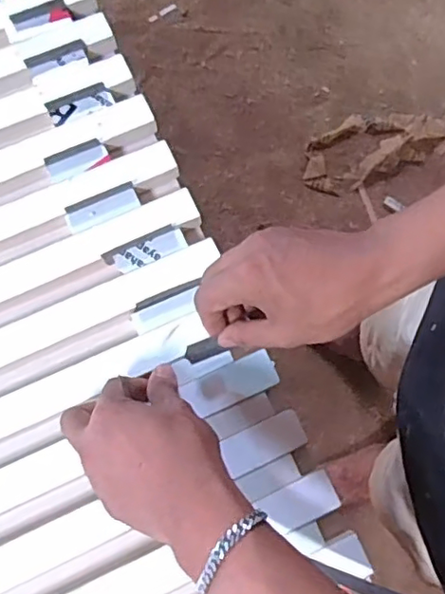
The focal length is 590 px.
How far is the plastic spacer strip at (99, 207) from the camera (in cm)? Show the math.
Endpoints: (67, 222), (137, 193)
Actual size ≈ 6.5 cm
Apparent size = √((137 − 67)² + (222 − 193)²) = 76 px
Depth = focal length × actual size ÷ apparent size = 590 × 6.5 ÷ 76 = 50.5 cm
